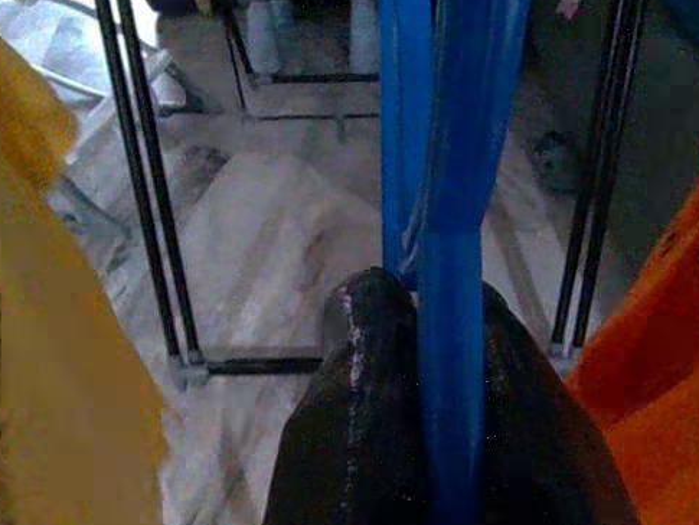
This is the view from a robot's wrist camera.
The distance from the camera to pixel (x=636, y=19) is 0.649 m.
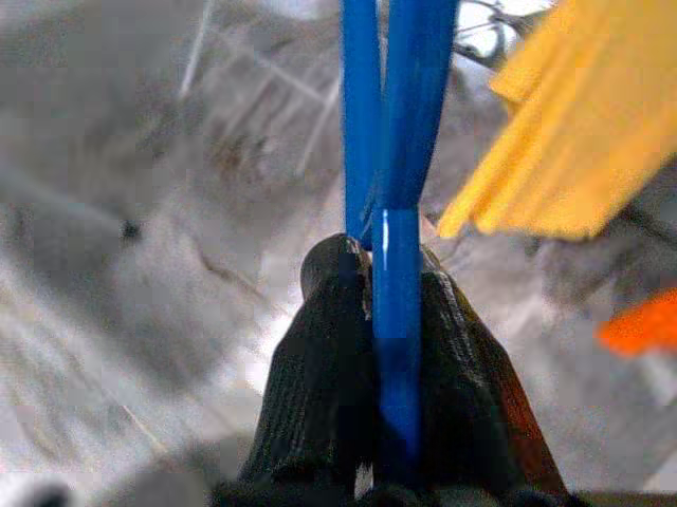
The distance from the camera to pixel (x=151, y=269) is 0.840 m.
